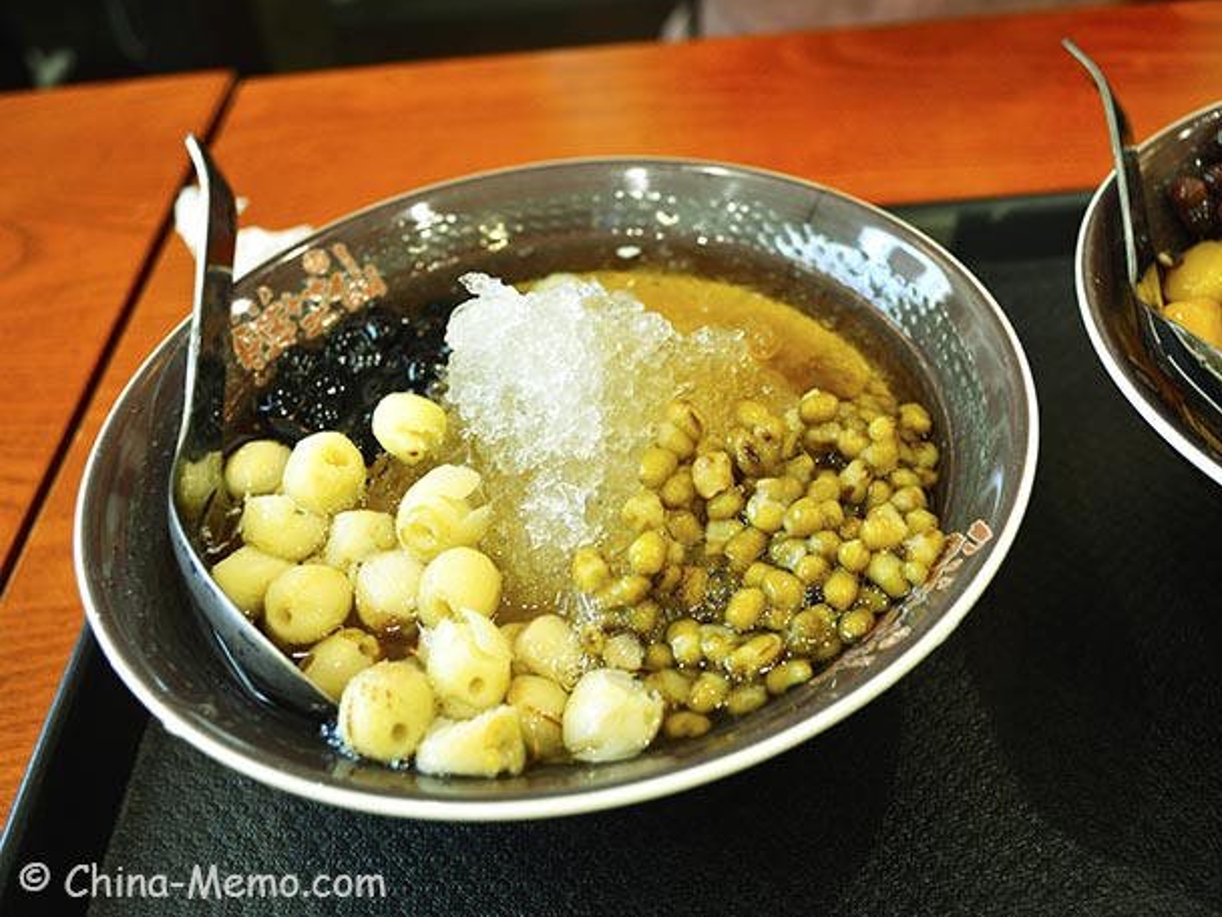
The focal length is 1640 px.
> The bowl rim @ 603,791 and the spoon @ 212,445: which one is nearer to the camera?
the bowl rim
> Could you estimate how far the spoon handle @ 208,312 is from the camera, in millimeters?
356 mm
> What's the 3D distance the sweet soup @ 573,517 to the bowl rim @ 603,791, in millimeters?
81 mm
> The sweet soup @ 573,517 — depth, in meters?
0.349 m
